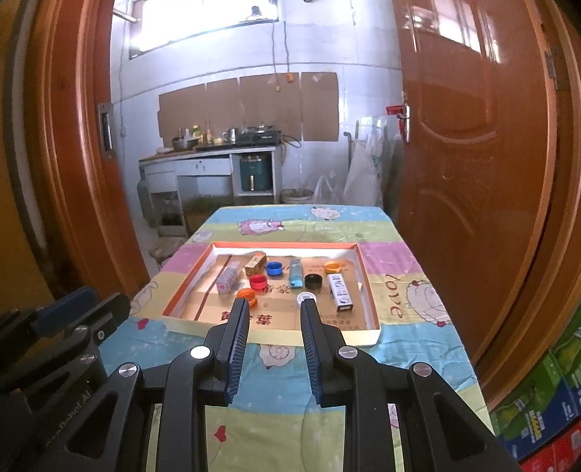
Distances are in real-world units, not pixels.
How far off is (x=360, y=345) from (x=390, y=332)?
55 mm

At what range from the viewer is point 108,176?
31.2 cm

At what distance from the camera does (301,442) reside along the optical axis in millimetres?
178

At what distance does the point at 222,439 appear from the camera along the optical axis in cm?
17.8

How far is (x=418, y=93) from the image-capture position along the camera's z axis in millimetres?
786

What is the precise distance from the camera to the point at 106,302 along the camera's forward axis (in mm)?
110

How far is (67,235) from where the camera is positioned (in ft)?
0.800

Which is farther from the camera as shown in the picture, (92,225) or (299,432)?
(92,225)

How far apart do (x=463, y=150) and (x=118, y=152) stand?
3158 millimetres

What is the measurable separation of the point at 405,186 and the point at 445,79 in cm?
57.8

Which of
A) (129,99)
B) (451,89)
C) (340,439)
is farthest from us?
(129,99)

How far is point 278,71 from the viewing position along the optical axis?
1.856m

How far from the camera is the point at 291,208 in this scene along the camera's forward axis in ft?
2.488

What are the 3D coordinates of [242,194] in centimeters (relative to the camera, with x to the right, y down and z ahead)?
(-38.1, -33.5, 193.1)

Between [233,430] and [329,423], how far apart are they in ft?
0.329

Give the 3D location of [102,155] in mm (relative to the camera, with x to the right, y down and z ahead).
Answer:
(-300, -133, 294)

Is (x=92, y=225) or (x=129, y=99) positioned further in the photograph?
(x=129, y=99)

